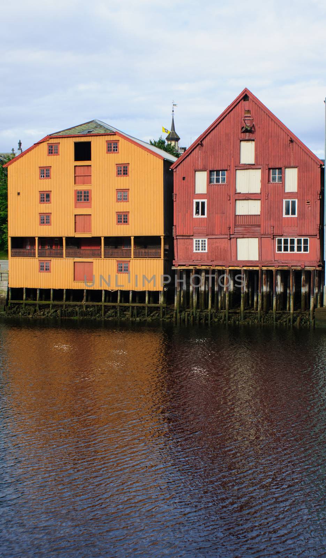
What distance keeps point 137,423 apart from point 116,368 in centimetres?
781

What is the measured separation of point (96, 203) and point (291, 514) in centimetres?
3275

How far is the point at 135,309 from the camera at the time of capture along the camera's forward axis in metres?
42.3

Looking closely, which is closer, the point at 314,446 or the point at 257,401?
the point at 314,446

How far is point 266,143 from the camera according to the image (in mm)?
38531

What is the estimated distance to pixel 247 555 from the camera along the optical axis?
12.2 m

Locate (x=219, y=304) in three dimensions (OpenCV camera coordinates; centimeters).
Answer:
(397, 181, 3950)

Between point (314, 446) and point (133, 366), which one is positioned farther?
point (133, 366)

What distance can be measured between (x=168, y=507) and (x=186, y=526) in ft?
2.81

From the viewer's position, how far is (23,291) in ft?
153

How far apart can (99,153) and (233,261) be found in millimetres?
13183

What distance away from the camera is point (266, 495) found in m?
14.5

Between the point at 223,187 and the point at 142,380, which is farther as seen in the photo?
the point at 223,187

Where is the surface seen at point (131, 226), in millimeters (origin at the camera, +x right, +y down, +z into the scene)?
(-2381, -3937, 42438)

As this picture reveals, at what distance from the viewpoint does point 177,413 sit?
2059cm

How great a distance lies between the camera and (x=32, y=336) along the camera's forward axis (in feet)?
118

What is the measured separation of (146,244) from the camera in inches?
1829

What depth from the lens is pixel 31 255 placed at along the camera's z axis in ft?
150

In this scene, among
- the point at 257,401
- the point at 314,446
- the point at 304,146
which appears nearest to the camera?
the point at 314,446

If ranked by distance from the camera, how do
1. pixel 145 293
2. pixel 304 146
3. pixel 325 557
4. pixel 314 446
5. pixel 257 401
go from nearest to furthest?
1. pixel 325 557
2. pixel 314 446
3. pixel 257 401
4. pixel 304 146
5. pixel 145 293

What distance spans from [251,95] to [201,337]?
55.5ft

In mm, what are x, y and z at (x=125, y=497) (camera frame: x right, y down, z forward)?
(-950, 5564, 14406)

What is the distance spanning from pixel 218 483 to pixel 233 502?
102 cm
